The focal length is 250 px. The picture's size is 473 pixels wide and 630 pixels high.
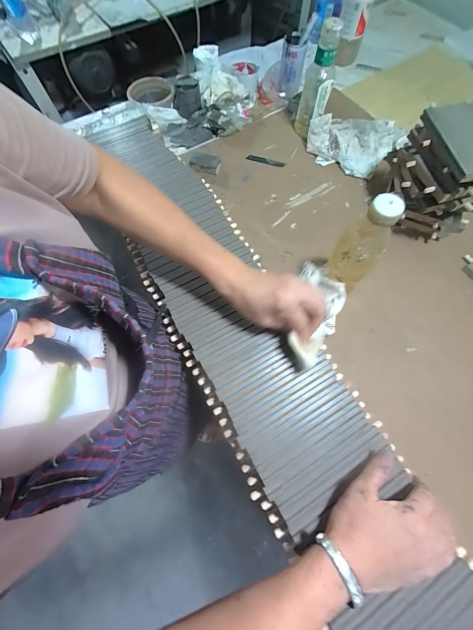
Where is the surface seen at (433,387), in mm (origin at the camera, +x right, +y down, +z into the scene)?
(368, 136, 471)

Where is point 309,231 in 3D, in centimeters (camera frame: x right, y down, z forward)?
(16.0, -18.5, 55.5)

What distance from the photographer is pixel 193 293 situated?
0.379 m

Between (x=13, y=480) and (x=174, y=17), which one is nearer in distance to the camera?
(x=13, y=480)

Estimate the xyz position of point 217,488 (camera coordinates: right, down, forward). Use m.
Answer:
(-0.091, 0.823, 1.195)

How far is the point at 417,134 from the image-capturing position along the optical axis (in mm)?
455

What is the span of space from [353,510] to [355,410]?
107 mm

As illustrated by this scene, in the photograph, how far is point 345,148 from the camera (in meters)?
0.608

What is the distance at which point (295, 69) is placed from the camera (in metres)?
0.684

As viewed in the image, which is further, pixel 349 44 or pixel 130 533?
pixel 130 533

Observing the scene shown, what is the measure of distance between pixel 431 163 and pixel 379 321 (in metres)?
0.290

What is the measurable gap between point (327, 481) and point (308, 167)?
65.8 centimetres

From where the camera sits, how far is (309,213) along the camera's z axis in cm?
57.7

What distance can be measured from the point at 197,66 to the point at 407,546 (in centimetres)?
113.8

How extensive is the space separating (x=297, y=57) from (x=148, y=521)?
1.745 metres

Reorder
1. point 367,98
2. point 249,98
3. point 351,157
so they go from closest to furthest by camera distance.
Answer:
1. point 351,157
2. point 249,98
3. point 367,98

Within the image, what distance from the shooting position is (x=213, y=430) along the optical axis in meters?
1.162

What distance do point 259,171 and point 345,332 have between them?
0.444 meters

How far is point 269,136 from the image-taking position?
0.663 meters

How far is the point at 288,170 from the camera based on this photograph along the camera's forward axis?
62.1 cm

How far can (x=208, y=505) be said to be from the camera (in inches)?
45.27

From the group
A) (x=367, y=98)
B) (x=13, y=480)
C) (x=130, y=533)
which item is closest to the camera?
(x=13, y=480)
